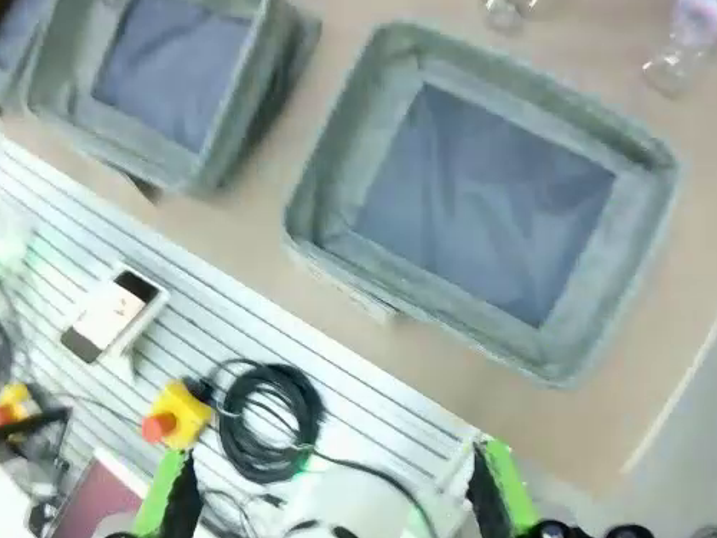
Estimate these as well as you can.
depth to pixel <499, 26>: 18.1 inches
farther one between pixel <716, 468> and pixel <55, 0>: pixel <716, 468>
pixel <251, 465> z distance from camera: 25.2 inches
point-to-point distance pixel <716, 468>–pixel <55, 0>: 68.4 inches
